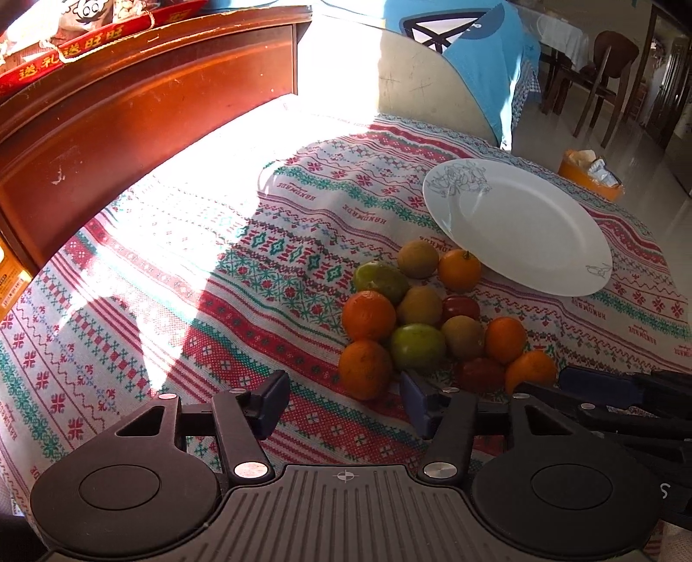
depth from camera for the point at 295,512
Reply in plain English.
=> Seen from the camera, the point at 295,512 lies at a depth of 4.9 cm.
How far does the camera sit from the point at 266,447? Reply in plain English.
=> Judging by eye, the point at 266,447 is 15.1 cm from the camera.
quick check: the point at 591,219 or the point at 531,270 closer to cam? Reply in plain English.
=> When the point at 591,219 and the point at 531,270 are compared by distance to the camera, the closer is the point at 531,270.
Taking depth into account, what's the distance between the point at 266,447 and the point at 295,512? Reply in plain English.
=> The distance separating the point at 266,447 and the point at 295,512 is roughly 11.3 cm.
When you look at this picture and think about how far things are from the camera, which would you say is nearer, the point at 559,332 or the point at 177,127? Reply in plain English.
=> Looking at the point at 559,332 and the point at 177,127, what sits nearer the lens is the point at 559,332.
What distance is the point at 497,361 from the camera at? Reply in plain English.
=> The point at 497,361 sits 17.4 cm from the camera.
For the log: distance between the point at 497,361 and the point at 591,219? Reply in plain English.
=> As the crow flies, the point at 497,361 to the point at 591,219 is 23.8 cm.
